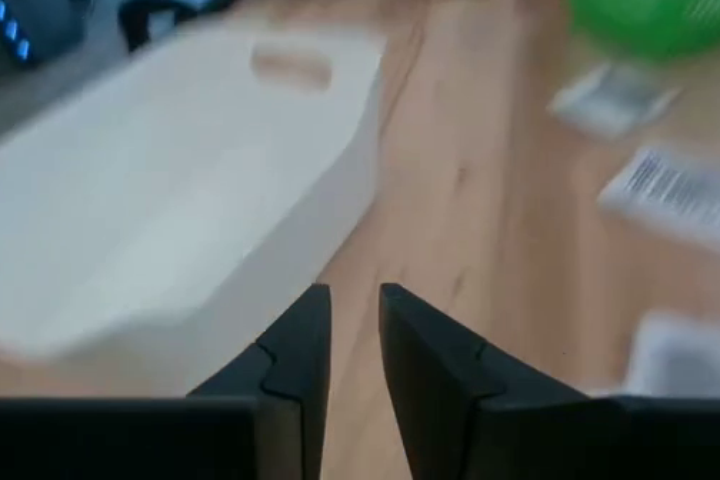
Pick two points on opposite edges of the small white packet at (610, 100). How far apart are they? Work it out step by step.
Actual size ≈ 5.8 cm
Opposite edges: (573, 83), (652, 120)
Apparent size = √((652 − 573)² + (120 − 83)²) = 87 px
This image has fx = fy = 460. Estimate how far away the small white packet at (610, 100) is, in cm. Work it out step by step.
Distance from the camera = focal length × actual size ÷ apparent size = 460 × 5.8 ÷ 87 = 30.7 cm
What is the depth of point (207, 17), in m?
0.53
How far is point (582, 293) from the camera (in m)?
0.20
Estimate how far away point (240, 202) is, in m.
0.29
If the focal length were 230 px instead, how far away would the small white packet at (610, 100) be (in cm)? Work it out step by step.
Distance from the camera = focal length × actual size ÷ apparent size = 230 × 5.8 ÷ 87 = 15.3 cm
